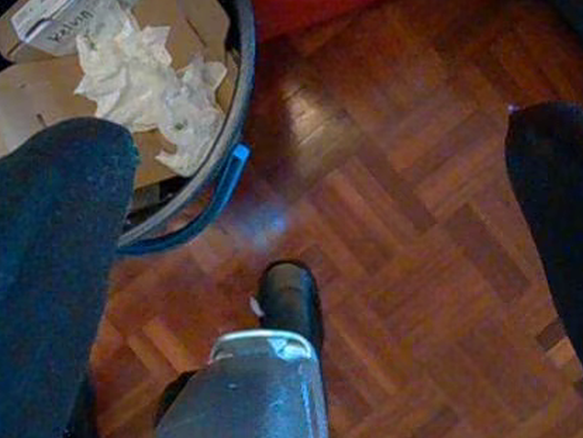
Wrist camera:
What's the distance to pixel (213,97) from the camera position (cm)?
45.0 centimetres
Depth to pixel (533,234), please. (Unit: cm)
9.4 centimetres
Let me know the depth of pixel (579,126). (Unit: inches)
3.2 inches
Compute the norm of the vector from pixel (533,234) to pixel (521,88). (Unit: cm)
59.4 centimetres
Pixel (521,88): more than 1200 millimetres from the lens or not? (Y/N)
N
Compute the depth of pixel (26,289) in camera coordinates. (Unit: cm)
6.5 centimetres
